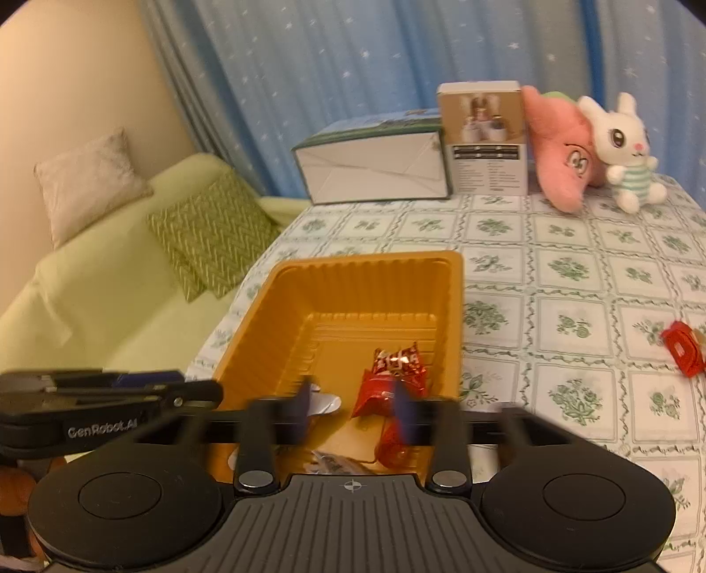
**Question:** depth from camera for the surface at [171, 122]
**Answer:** 124.2 cm

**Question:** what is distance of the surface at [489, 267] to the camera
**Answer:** 37.8 cm

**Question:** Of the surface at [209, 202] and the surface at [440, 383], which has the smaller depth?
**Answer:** the surface at [440, 383]

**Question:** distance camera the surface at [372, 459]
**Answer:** 25.6 cm

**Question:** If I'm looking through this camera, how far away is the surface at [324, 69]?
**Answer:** 80.5 cm

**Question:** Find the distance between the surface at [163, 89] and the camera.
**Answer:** 114.0 cm

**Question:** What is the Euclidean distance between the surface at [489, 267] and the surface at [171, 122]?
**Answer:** 158.9 cm

